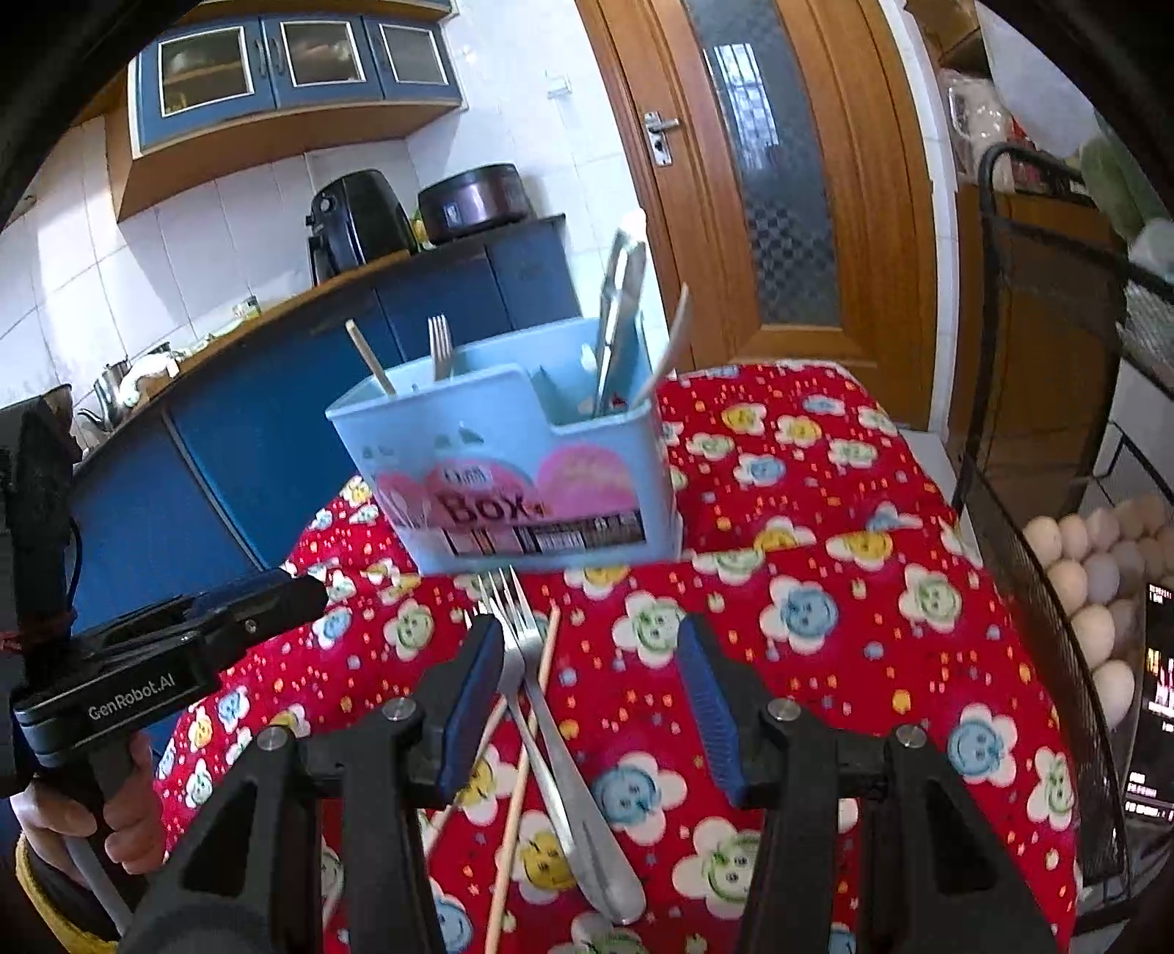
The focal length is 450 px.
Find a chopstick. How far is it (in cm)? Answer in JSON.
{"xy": [556, 614], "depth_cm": 24.6}
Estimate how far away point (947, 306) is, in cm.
88.4
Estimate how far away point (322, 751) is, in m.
0.066
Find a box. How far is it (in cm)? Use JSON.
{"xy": [491, 465], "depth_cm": 22.5}
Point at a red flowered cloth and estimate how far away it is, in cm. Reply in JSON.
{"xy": [829, 568], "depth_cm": 20.8}
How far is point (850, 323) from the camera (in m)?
1.089
